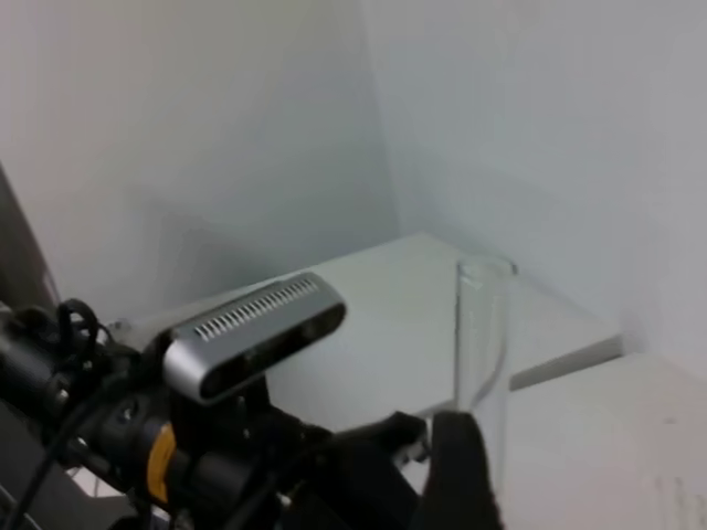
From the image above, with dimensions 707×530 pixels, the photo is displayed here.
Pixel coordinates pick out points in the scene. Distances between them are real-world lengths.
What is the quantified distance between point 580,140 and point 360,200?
66.4 cm

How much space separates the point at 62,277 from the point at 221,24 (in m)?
0.580

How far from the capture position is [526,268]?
1.067 metres

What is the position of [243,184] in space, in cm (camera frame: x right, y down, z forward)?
(-20.1, -20.5, 138.0)

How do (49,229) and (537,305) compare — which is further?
(49,229)

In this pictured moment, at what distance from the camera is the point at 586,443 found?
70.3cm

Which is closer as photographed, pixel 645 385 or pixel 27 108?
pixel 645 385

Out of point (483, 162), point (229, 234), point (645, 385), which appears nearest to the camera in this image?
point (645, 385)

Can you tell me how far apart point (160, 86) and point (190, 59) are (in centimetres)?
7.6

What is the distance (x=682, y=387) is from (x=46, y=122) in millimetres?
1106

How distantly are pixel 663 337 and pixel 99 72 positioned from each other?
102.0 cm

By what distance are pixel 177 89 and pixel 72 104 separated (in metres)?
0.188

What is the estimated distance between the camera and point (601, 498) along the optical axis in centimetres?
64.0

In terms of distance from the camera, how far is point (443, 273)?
1.112 meters

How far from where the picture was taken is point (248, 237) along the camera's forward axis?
1.427 meters

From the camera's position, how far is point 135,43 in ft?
4.006

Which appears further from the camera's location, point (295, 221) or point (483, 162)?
point (295, 221)

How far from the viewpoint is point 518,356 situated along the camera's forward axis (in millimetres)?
856

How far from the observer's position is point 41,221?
128.8cm

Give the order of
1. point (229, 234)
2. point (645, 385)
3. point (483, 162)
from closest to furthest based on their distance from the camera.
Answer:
point (645, 385)
point (483, 162)
point (229, 234)

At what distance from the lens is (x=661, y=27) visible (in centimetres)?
67.8

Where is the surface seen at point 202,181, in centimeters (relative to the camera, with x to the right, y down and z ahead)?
(-27.9, -20.7, 135.2)

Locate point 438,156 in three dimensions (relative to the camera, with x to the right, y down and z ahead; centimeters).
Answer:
(17.6, -23.5, 122.9)
